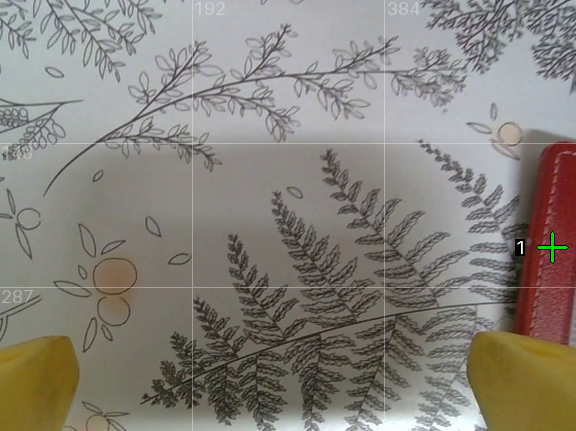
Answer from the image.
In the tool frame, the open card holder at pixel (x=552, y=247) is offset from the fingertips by eight centimetres right, one centimetre up and three centimetres forward.
